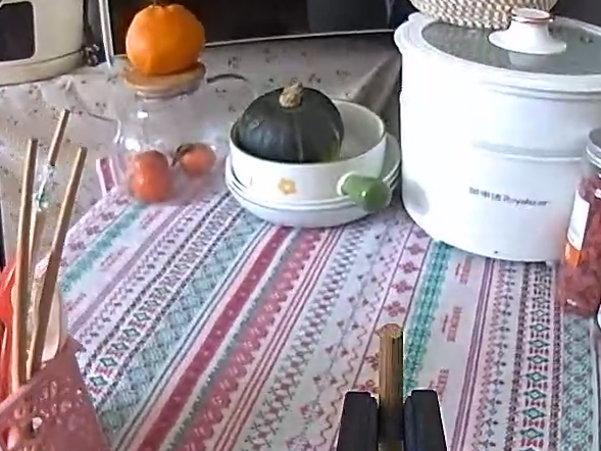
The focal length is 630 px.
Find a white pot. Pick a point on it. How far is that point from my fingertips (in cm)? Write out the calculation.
Where the fingertips would meet: pixel (399, 423), depth ~ 12.9 cm
White pot: pixel (500, 114), depth ~ 46.6 cm
Ahead = object depth - fingertip depth = 46.6 - 12.9 = 33.7 cm
Right of the fingertips ~ 8.0 cm
Down from the fingertips ~ -13.9 cm
Straight-line distance = sqrt(ahead**2 + right**2 + down**2) = sqrt(33.7**2 + 8.0**2 + (-13.9)**2) = 37.3 cm
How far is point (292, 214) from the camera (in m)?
0.567
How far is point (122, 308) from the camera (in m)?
0.485
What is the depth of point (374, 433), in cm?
10.6
